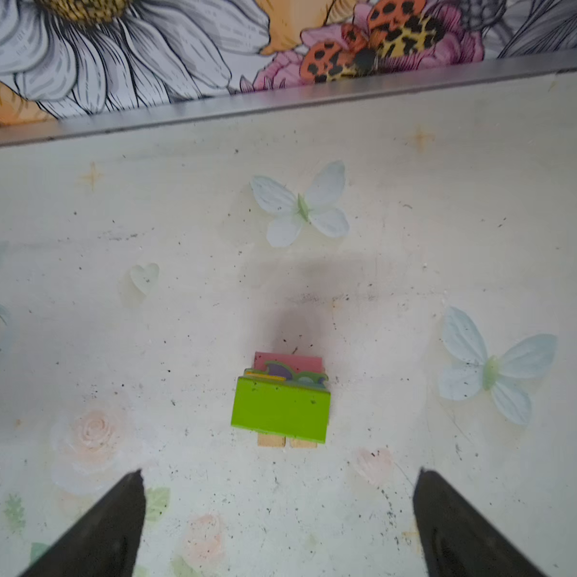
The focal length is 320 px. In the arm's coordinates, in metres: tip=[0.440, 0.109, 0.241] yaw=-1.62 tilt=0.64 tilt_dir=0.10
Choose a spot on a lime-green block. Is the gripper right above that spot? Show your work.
Lime-green block: pixel (280, 409)
Where the gripper would land: (297, 422)
Error right in the picture ≈ -0.010 m
Error up in the picture ≈ 0.006 m
Picture right, in the arm's axes = (cos(yaw), sin(yaw)) = (cos(-1.62), sin(-1.62)) = (-0.049, -0.999)
Picture up, in the arm's axes = (-sin(yaw), cos(yaw)) = (0.999, -0.049)
Move = error right · picture right + error up · picture up = -0.010 · (-0.049, -0.999) + 0.006 · (0.999, -0.049) = (0.006, 0.010) m
New position = tip + move = (0.440, 0.109) + (0.006, 0.010) = (0.446, 0.119) m
Length of the move = √(0.006² + 0.010²) = 0.012 m
Lined up (within 0.02 m)? 0.012 < 0.02, so yes
